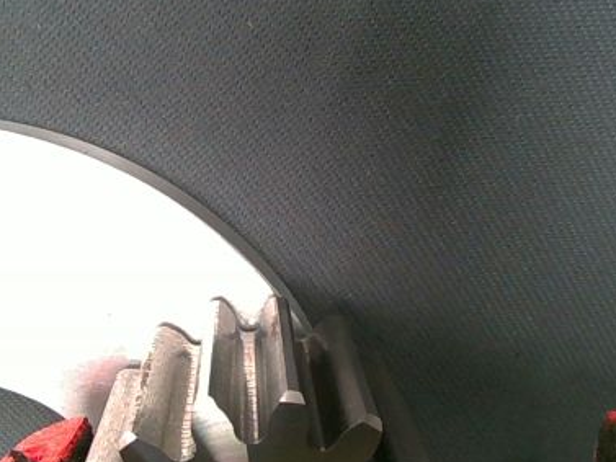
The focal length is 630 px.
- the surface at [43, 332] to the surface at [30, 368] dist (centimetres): 0.7
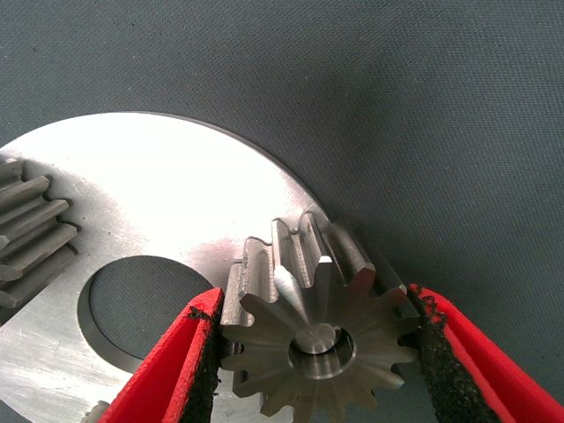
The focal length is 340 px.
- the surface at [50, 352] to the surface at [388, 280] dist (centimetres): 11.3
